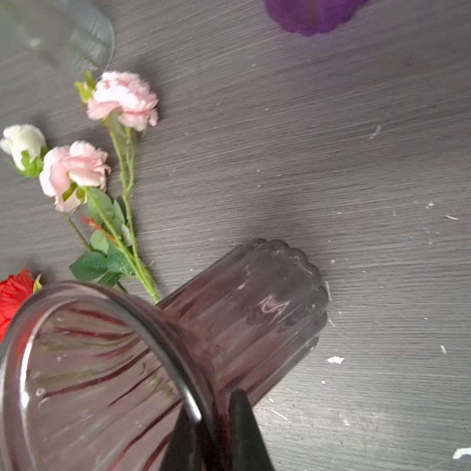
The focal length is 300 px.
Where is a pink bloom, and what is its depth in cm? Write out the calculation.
Pixel: (124, 91)
Opposite edges: (94, 91), (155, 106)
Apparent span = sqrt((155 - 94)^2 + (106 - 91)^2) = 63 px
True span ≈ 6.2 cm
Distance from the camera = focal length * true span / apparent span = 300 * 6.2 / 63 = 29.5 cm
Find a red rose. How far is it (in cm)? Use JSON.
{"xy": [2, 297], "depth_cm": 35.8}
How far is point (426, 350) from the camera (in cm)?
24.1
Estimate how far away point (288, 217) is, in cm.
28.7
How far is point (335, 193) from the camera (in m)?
0.273
